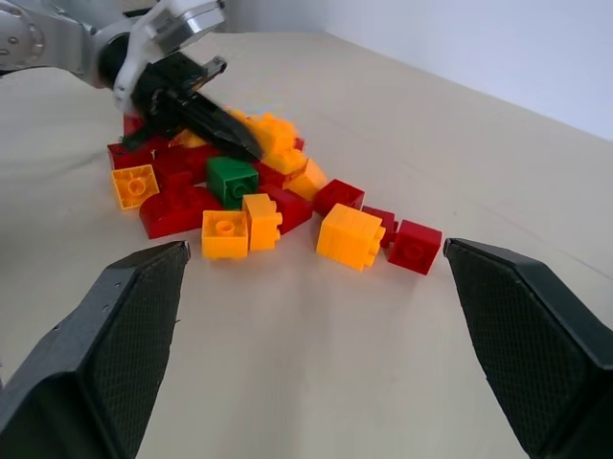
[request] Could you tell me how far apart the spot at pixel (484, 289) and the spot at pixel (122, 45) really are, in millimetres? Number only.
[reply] 304
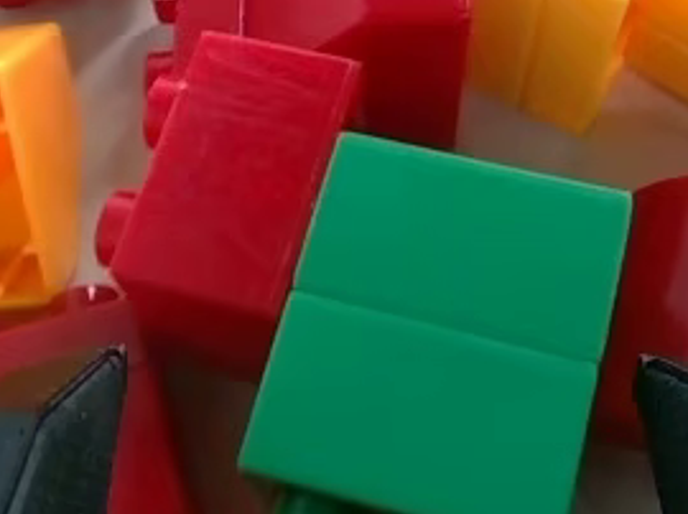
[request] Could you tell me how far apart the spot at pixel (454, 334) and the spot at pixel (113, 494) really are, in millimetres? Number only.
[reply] 41
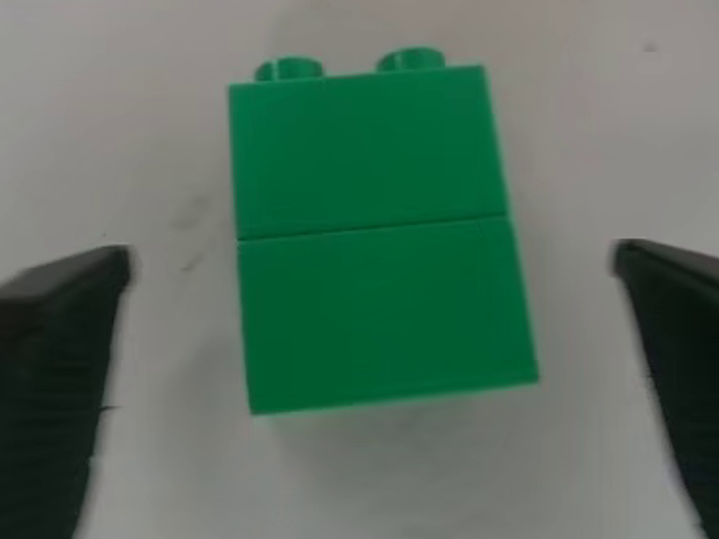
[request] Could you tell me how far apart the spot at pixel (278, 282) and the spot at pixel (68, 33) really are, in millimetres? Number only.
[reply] 64
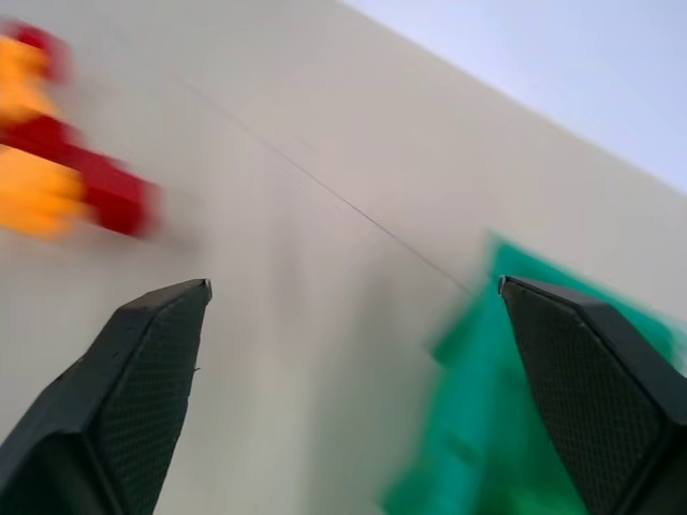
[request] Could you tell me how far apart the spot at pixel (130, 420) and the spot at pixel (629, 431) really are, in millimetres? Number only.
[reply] 72
